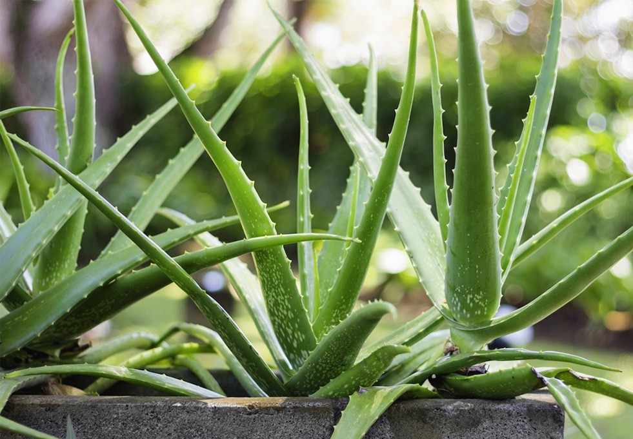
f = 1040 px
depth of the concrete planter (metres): 1.18
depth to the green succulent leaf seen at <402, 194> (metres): 1.36
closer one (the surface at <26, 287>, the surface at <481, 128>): surface at <481, 128>
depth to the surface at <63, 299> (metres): 1.27
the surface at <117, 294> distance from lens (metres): 1.33
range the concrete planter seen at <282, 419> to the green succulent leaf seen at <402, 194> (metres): 0.35
